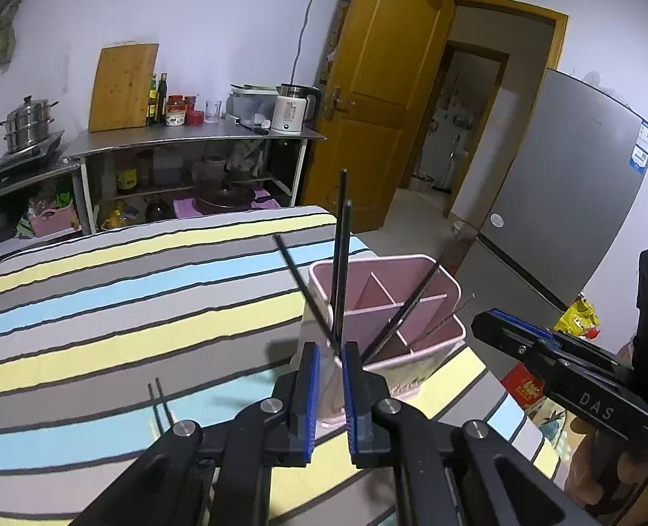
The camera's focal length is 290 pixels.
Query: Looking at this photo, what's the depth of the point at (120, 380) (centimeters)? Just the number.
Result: 23.2
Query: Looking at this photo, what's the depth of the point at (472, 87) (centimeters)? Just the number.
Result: 269.8
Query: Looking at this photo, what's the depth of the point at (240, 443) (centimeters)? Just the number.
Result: 5.9
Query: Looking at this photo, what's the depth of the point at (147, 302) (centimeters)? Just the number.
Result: 32.8
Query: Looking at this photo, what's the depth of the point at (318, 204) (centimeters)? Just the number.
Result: 169.6
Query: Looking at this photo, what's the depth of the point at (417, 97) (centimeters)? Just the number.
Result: 158.8
